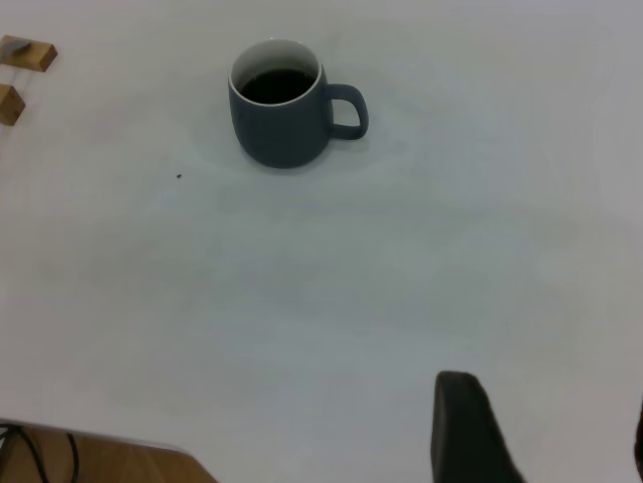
The real-world distance between the spot at pixel (559, 244) and the grey cup at (283, 106) is approximately 0.266 m.
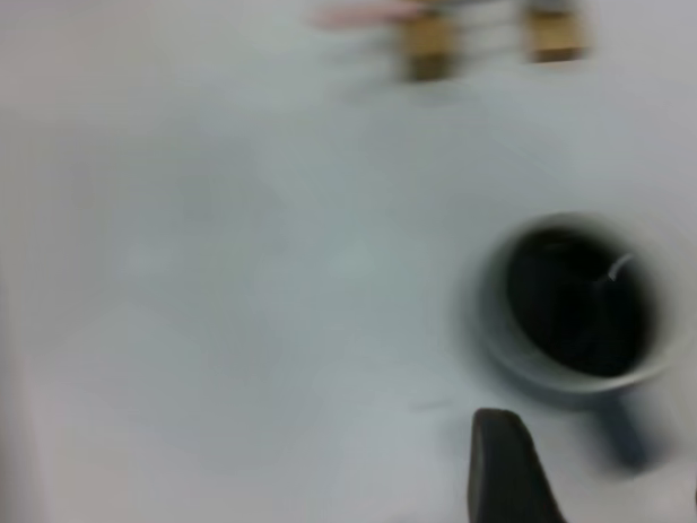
The real-world distance between the spot at pixel (573, 331) and the spot at pixel (179, 486) is approximately 0.236 m.
